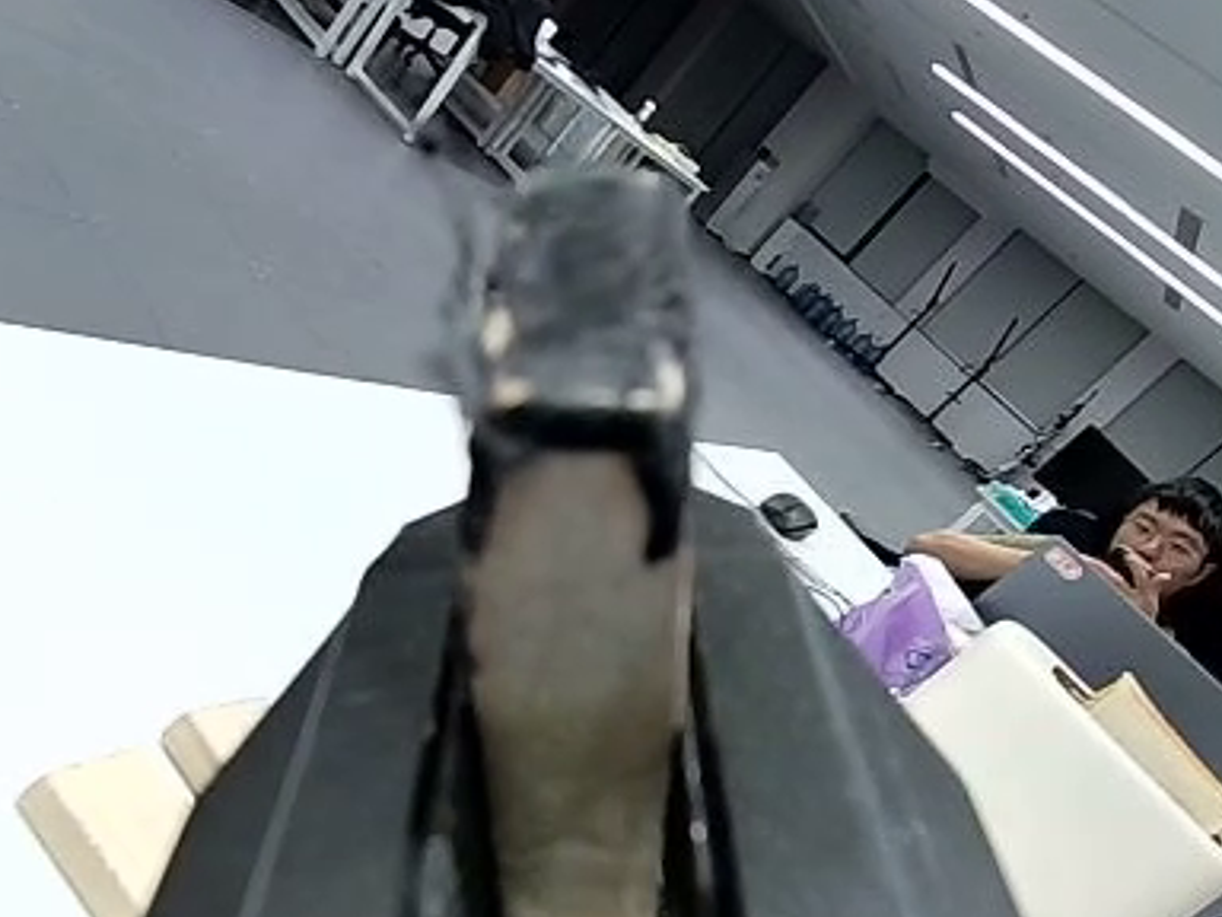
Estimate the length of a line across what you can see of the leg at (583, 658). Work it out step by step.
Physical span ≈ 1.4 cm
Edge pixels: (470, 662), (690, 656)
Apparent span = √((690 − 470)² + (662 − 656)²) = 220 px
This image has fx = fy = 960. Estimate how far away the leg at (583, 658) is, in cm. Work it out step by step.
Depth = focal length × physical span / apparent span = 960 × 1.4 / 220 = 6.1 cm
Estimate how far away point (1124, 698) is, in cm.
67.7
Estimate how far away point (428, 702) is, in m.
0.063
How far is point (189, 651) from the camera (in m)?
0.407
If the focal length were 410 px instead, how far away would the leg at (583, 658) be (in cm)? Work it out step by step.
Depth = focal length × physical span / apparent span = 410 × 1.4 / 220 = 2.6 cm
